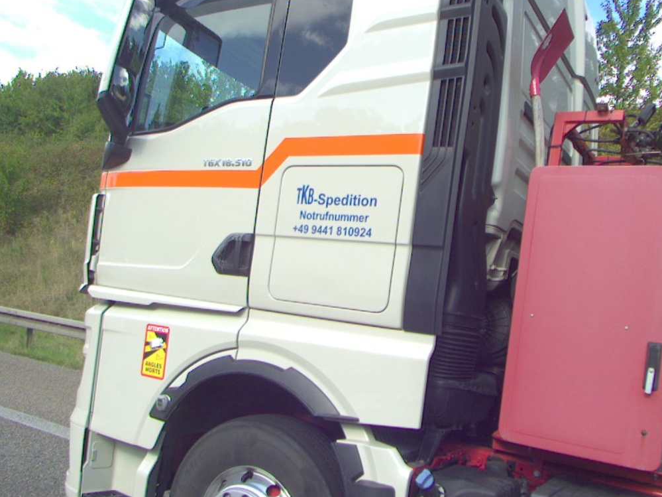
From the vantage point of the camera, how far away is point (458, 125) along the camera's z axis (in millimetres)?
2512

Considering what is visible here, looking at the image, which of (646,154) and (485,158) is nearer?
(485,158)

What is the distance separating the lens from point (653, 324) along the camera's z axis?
2324mm

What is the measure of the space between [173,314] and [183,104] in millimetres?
954

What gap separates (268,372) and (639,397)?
1466 mm

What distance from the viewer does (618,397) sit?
7.70ft

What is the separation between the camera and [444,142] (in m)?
2.54

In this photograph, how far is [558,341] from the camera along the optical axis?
8.12ft

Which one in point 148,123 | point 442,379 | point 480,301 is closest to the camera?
point 442,379

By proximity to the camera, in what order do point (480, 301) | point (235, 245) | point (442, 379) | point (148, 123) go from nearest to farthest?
point (442, 379)
point (480, 301)
point (235, 245)
point (148, 123)

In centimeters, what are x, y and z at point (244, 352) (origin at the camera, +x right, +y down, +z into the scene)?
(-38, 44, 287)

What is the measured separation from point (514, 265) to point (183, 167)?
1.65 metres

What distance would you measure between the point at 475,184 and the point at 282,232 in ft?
2.88

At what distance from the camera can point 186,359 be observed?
305cm

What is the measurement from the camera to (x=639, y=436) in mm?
2267

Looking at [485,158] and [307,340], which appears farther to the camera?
[307,340]

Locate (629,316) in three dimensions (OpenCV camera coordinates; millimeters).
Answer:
(1092, 241, 2362)

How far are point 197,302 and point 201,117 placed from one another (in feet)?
2.88

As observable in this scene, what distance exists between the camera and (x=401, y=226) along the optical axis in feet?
8.40

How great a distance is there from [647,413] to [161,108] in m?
2.55

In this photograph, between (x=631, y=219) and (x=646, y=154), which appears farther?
(x=646, y=154)

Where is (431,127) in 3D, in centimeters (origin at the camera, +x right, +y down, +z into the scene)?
(39, -45, 258)

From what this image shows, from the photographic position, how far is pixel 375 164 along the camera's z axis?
269cm
